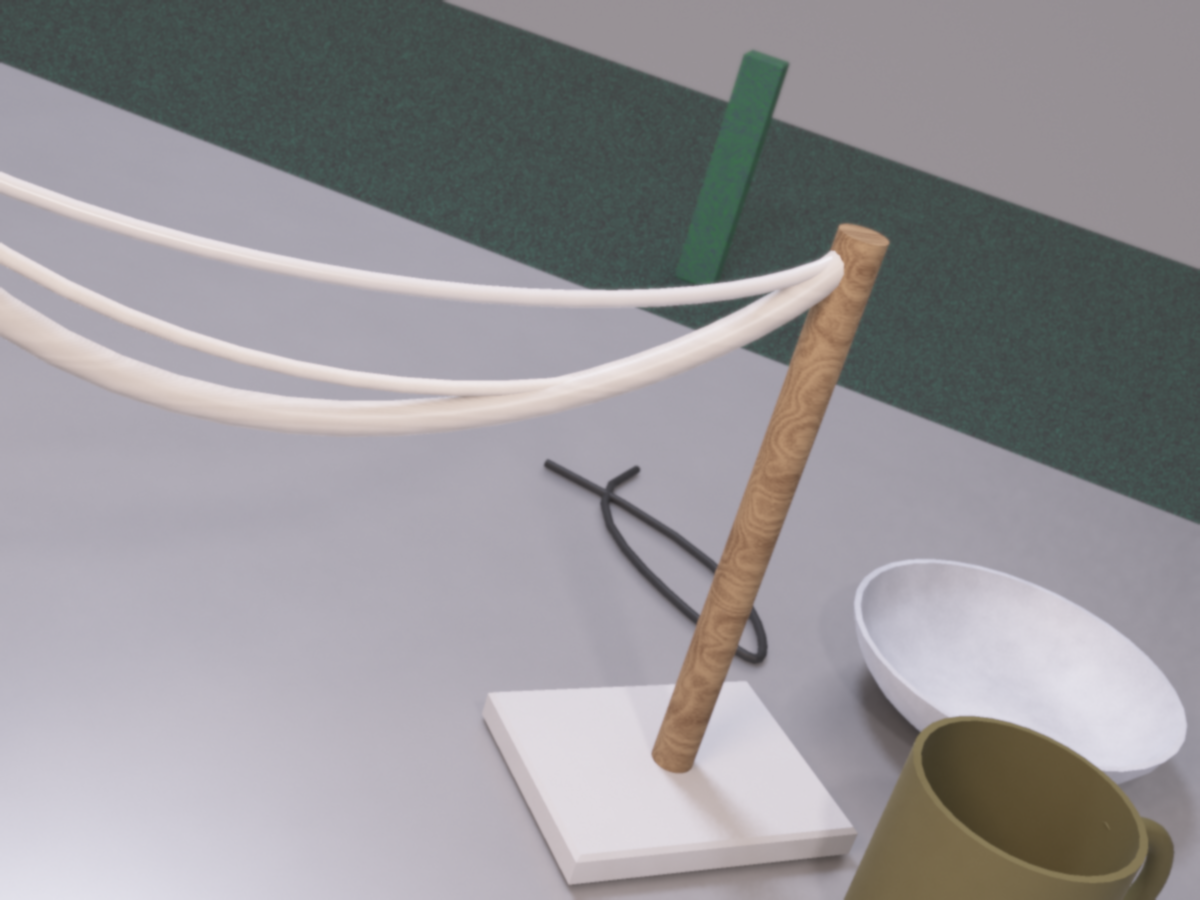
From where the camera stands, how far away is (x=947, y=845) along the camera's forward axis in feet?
1.721

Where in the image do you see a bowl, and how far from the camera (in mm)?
[1014, 662], 795 mm

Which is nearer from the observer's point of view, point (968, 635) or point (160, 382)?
point (160, 382)

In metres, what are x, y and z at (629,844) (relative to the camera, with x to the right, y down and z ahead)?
(0.011, 0.150, 0.582)

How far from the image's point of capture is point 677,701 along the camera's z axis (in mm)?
616

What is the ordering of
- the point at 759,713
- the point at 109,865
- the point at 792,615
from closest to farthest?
the point at 109,865
the point at 759,713
the point at 792,615

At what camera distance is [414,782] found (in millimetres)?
603

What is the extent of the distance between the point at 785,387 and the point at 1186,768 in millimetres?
359

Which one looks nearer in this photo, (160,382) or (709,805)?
(160,382)

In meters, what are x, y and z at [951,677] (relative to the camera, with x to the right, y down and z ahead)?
(0.178, 0.115, 0.775)

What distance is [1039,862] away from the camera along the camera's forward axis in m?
0.597

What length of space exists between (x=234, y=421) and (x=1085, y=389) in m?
3.401

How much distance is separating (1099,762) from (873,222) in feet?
12.507

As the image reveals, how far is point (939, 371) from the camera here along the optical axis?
3463 mm

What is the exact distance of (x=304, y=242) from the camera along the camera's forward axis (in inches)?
41.90

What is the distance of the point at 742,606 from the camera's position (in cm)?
59.1

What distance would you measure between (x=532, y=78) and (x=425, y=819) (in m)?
4.445

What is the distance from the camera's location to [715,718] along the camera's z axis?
66.9cm
